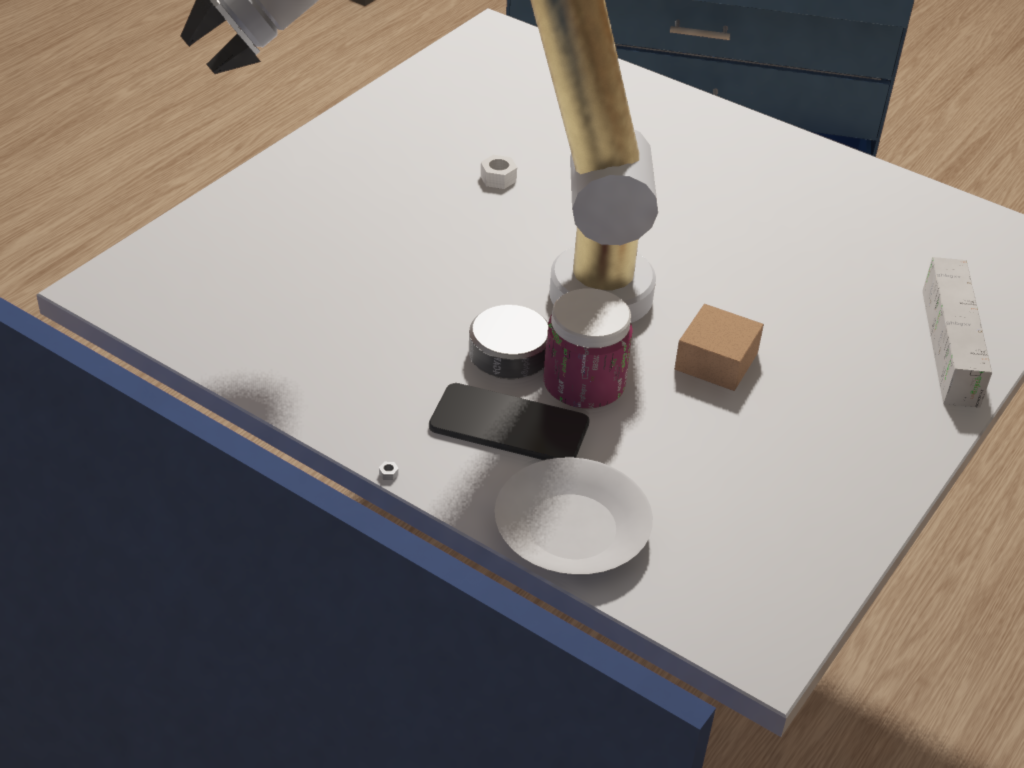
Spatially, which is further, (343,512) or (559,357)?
(559,357)

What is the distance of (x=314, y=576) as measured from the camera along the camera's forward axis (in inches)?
43.00

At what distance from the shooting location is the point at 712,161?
1835 mm

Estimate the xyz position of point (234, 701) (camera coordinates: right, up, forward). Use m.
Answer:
(-0.241, -0.276, 1.295)

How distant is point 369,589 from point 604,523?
1.205 ft

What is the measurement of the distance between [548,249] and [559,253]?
1.4 centimetres

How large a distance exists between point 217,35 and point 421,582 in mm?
2582

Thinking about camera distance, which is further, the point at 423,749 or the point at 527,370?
the point at 527,370

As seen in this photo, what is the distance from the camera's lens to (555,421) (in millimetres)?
1464

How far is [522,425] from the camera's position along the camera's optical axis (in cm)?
145.8

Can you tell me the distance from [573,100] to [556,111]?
482 millimetres

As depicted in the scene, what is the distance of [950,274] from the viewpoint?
1.604 metres

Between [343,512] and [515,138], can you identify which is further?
[515,138]

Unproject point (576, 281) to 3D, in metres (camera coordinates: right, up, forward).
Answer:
(0.069, 0.109, 1.588)

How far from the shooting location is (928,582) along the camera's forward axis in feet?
7.335

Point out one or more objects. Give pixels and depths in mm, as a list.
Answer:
- can (508,342): 1509 mm
- box (718,346): 1510 mm

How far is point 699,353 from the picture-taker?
4.962 feet

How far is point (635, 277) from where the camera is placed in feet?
5.242
